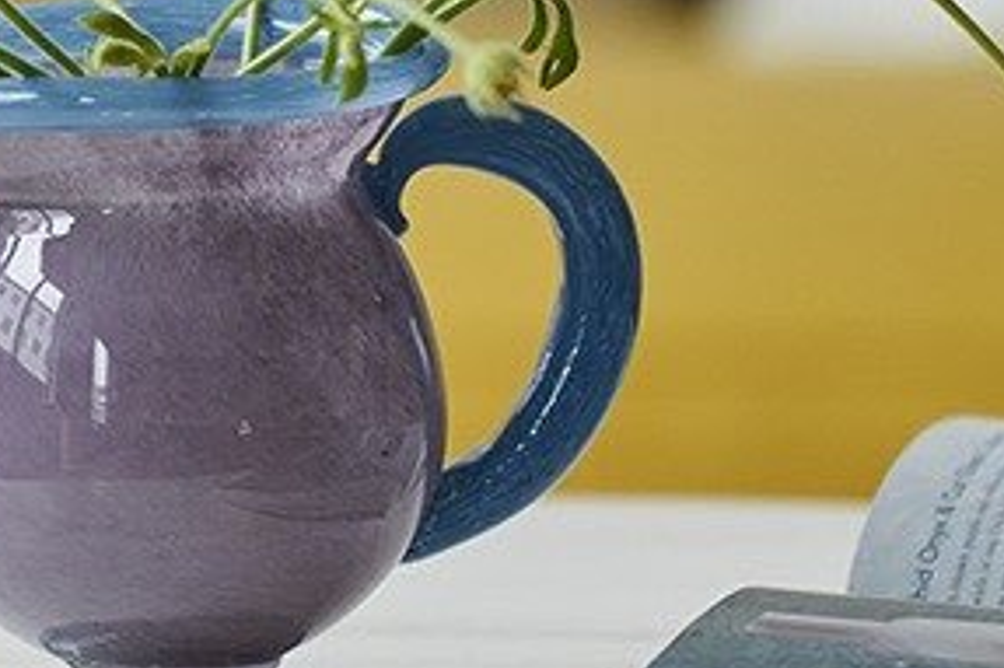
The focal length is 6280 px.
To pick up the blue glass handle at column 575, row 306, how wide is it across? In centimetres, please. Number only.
5.3
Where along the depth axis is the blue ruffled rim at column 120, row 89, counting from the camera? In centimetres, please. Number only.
121.5
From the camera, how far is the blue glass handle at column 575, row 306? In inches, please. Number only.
51.4
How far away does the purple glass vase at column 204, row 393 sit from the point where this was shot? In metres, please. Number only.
1.214
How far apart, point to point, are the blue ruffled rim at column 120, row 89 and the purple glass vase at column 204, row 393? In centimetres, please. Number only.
6.1
